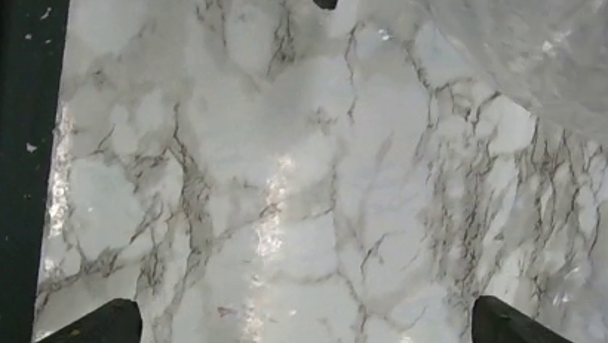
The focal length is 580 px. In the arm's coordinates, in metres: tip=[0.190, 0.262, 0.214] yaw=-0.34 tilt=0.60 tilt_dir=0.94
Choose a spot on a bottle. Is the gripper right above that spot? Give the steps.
Bottle: pixel (605, 311)
Going straight down, the gripper lands at: (248, 168)
Gap right in the picture ≈ 0.249 m
Gap up in the picture ≈ -0.113 m
Picture right, in the arm's axes = (cos(yaw), sin(yaw)) = (cos(-0.34), sin(-0.34)) = (0.943, -0.333)
Picture up, in the arm's axes = (-sin(yaw), cos(yaw)) = (0.333, 0.943)
Move = gap right × picture right + gap up × picture up = 0.249 × (0.943, -0.333) + (-0.113) × (0.333, 0.943) = (0.197, -0.189) m
New position = tip + move = (0.190, 0.262) + (0.197, -0.189) = (0.387, 0.073) m
Distance to move = √(0.197² + (-0.189)²) = 0.273 m
Lined up (within 0.02 m)? 0.273 ≥ 0.02, so no
